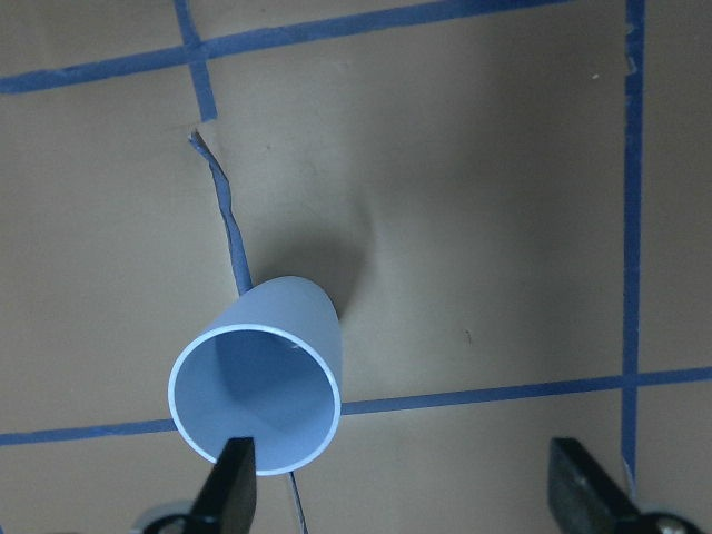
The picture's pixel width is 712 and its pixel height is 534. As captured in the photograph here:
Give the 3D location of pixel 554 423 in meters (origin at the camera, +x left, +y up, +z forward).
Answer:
(-0.134, -0.106, 0.355)

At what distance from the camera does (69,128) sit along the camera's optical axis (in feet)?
1.006

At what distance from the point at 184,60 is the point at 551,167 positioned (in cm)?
21.9

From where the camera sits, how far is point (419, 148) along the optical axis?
301mm

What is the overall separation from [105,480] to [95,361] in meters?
0.101

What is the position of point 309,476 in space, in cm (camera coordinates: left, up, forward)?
(3.6, -15.2, 37.8)

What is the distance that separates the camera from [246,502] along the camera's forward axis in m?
0.136

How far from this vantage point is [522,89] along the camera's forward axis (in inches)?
11.36

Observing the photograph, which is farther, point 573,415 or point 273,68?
point 573,415

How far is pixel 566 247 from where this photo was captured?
0.316 m

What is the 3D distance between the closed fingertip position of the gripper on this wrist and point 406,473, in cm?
23.3

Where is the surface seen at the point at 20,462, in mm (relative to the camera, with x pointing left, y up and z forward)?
(255, -146, 387)

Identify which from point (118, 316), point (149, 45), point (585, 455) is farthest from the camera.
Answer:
point (118, 316)

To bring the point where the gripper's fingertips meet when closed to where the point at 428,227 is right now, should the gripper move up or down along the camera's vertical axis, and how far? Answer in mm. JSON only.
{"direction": "up", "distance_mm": 83}

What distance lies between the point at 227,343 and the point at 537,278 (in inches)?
7.60

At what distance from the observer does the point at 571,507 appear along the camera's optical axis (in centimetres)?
13.2

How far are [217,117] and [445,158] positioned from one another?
0.444 ft

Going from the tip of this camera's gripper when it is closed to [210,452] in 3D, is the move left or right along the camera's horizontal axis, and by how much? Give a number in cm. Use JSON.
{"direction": "left", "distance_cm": 8.4}

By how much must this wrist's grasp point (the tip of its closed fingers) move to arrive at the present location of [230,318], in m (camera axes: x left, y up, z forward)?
(0.073, 0.034, 0.084)

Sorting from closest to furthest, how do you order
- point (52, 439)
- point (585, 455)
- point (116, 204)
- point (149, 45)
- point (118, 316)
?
1. point (585, 455)
2. point (149, 45)
3. point (116, 204)
4. point (118, 316)
5. point (52, 439)

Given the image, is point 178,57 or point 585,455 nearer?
point 585,455

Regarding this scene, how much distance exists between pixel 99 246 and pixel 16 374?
121 millimetres

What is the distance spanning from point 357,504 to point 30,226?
0.971 feet

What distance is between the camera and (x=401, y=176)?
307 millimetres

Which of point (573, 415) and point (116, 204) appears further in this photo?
point (573, 415)

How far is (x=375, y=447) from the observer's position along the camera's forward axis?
1.208 ft

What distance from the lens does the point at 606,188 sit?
0.303m
